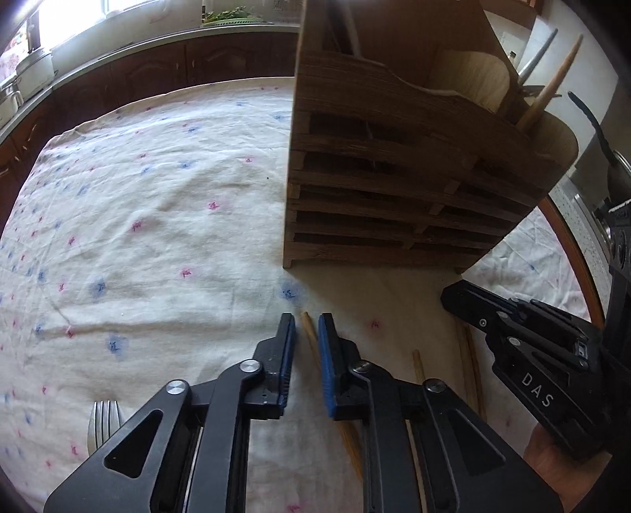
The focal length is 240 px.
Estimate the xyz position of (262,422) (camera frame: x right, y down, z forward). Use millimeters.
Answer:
(-20, 80, 98)

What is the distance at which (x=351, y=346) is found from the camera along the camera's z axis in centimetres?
9.8

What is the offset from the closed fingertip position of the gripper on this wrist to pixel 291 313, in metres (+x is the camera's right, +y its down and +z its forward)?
(-0.006, -0.005, -0.001)

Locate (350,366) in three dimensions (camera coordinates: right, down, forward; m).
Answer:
(0.017, 0.039, 0.082)

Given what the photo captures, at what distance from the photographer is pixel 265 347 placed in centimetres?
9.5

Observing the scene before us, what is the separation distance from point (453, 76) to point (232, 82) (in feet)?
0.973

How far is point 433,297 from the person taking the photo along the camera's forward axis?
5.77 inches

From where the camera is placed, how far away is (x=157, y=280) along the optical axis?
0.417 feet

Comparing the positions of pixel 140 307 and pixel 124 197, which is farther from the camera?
pixel 124 197

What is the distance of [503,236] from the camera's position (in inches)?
4.69

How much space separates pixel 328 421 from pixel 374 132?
12.7cm

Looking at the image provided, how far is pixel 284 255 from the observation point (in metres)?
0.134

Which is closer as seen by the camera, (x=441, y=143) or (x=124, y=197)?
(x=441, y=143)

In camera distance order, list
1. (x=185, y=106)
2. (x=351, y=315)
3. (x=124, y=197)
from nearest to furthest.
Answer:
(x=351, y=315) < (x=124, y=197) < (x=185, y=106)

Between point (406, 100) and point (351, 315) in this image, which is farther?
point (351, 315)

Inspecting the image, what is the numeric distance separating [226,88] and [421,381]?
1.222ft

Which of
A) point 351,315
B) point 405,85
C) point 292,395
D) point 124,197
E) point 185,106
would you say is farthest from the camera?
point 185,106

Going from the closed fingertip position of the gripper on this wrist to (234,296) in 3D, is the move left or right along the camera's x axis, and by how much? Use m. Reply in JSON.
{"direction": "left", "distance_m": 0.038}

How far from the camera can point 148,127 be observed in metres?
0.210

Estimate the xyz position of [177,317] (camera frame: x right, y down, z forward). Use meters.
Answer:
(-0.069, 0.032, 0.119)

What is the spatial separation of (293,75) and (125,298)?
1108mm

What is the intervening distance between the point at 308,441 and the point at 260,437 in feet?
0.078

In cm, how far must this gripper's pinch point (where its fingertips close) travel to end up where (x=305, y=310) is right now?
0.7

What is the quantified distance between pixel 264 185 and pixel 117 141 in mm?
203

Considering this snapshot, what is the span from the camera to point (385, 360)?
12.2 centimetres

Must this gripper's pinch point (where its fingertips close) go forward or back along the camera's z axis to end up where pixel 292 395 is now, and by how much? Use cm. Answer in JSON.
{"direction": "back", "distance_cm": 2.3}

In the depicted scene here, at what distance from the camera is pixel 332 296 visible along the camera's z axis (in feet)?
0.454
